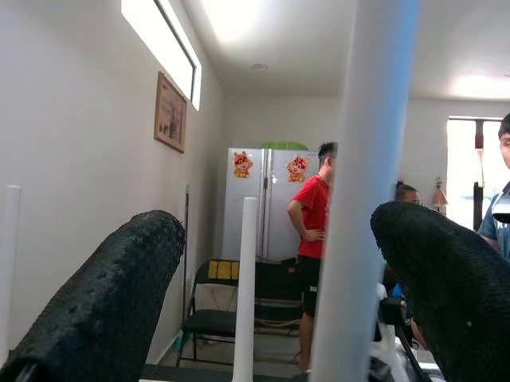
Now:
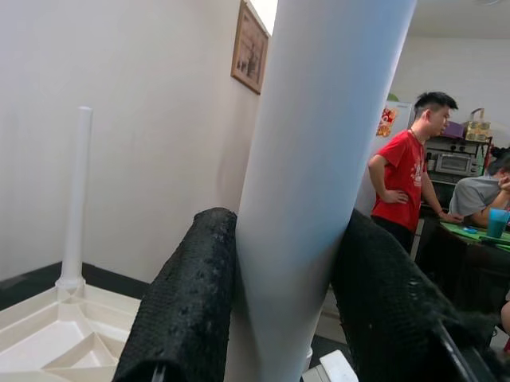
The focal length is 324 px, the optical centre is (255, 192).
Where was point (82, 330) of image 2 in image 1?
out of view
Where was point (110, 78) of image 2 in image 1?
[37, 150]
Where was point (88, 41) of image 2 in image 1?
[14, 118]
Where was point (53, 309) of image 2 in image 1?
out of view
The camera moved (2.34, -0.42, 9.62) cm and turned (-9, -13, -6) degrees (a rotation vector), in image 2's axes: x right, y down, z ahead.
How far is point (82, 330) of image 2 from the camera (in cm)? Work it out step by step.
In image 1: out of view, so can't triangulate
Depth by eye ≈ 56.0 cm
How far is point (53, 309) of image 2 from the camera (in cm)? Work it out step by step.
In image 1: out of view, so can't triangulate
Depth by eye ≈ 58.2 cm
